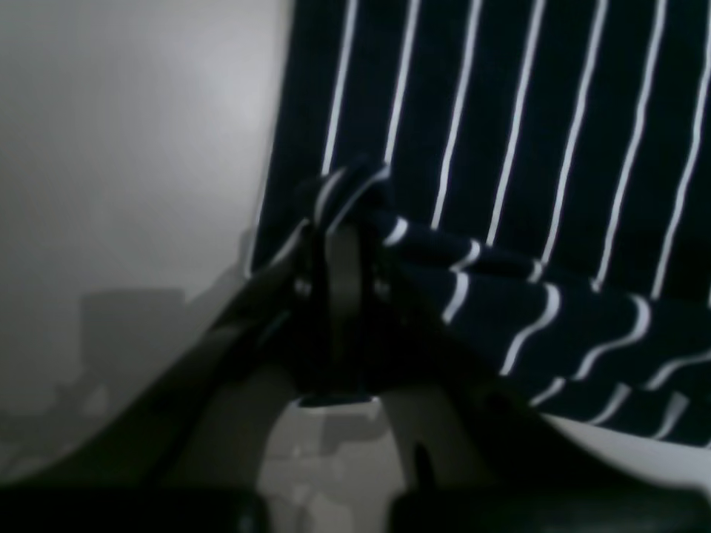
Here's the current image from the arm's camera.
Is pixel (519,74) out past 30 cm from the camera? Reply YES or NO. NO
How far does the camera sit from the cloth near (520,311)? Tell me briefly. 16.6 cm from the camera.
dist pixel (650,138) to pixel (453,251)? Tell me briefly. Around 9.6 cm.
